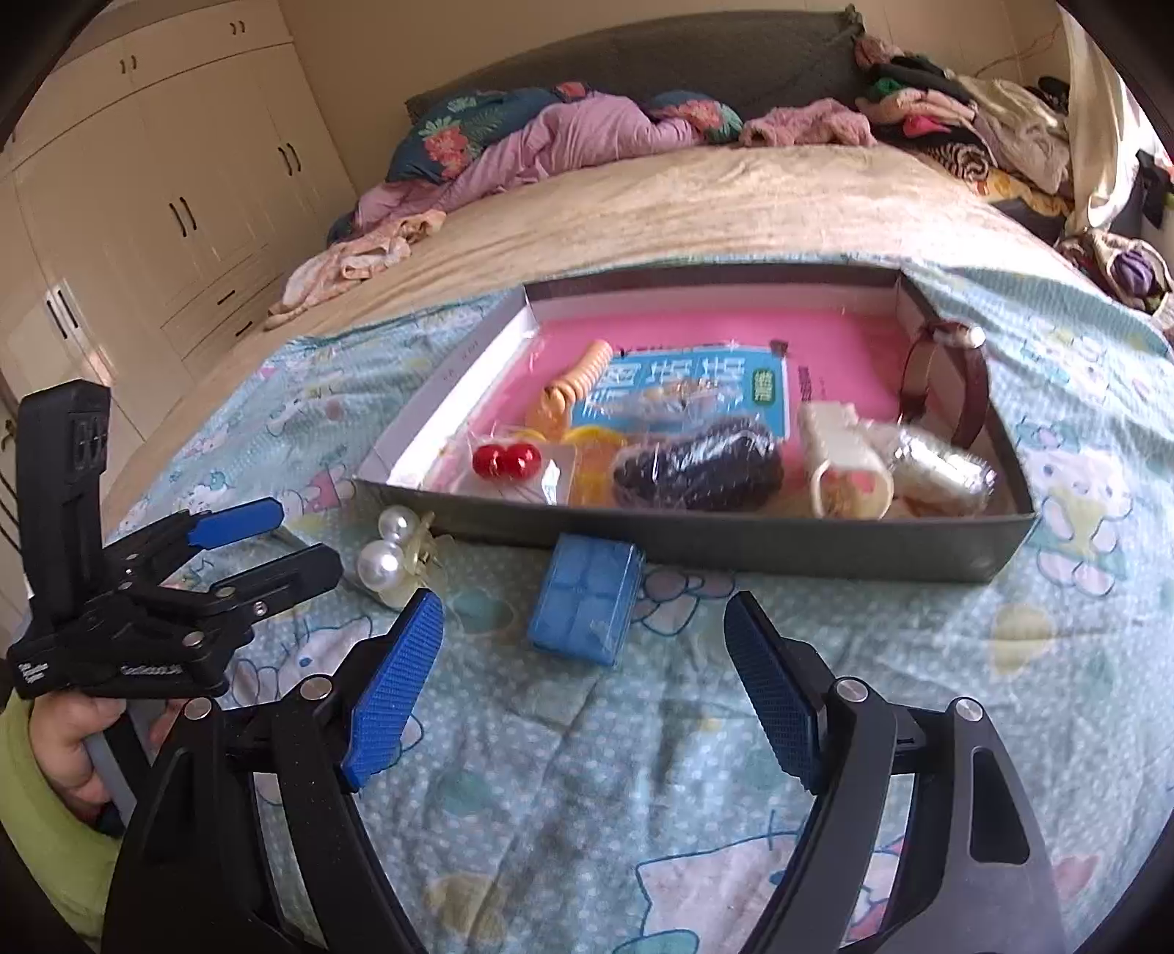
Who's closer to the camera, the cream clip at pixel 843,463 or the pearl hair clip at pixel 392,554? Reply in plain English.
Of the two, the cream clip at pixel 843,463 and the pearl hair clip at pixel 392,554, the one nearest the camera is the cream clip.
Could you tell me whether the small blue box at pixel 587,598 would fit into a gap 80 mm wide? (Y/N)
Y
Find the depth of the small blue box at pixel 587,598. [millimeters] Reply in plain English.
The distance from the camera to the small blue box at pixel 587,598 is 148 mm.
